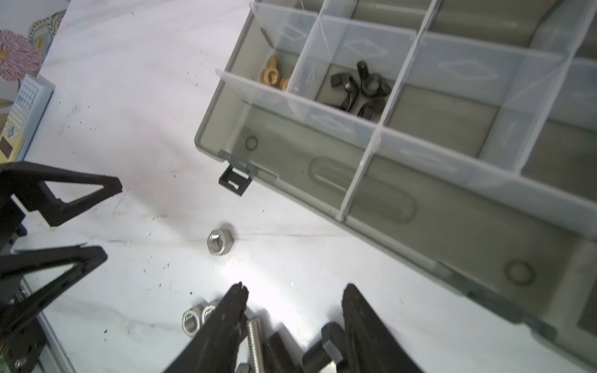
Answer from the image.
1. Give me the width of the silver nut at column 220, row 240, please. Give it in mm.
The silver nut at column 220, row 240 is approximately 28 millimetres in width.
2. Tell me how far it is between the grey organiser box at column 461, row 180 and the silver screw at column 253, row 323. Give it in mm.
The silver screw at column 253, row 323 lies at a distance from the grey organiser box at column 461, row 180 of about 203 millimetres.
